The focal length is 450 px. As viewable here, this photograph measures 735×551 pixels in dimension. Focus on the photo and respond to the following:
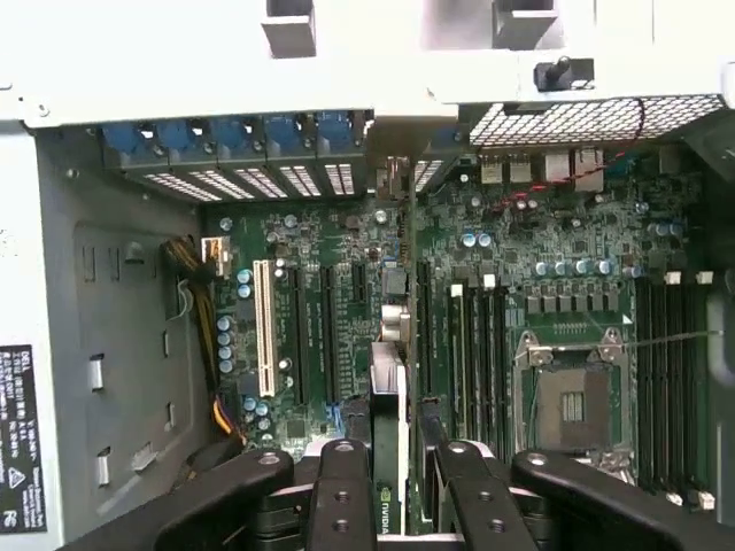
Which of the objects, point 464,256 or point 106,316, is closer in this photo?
point 106,316

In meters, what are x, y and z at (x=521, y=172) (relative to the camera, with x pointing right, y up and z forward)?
(0.095, 0.066, 0.276)

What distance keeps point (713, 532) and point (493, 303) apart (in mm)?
221

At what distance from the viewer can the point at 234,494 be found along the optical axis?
0.088 metres

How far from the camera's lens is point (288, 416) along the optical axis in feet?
0.971

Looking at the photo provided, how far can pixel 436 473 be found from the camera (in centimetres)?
10.5

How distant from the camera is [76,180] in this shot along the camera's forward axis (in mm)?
168

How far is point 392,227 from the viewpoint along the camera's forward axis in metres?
0.295

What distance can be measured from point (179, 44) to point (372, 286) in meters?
0.214

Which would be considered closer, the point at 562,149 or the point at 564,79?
the point at 564,79

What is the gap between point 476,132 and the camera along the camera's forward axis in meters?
0.227

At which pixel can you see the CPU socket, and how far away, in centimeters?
(571, 402), 29.5 centimeters

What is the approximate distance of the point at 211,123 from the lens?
169 millimetres

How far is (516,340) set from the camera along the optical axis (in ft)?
0.969

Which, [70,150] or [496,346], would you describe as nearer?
[70,150]

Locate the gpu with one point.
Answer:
[389,372]

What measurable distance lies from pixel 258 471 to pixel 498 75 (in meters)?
0.133

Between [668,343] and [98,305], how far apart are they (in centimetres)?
32.9

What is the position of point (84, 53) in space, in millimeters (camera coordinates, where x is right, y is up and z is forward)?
(-194, 157, 308)
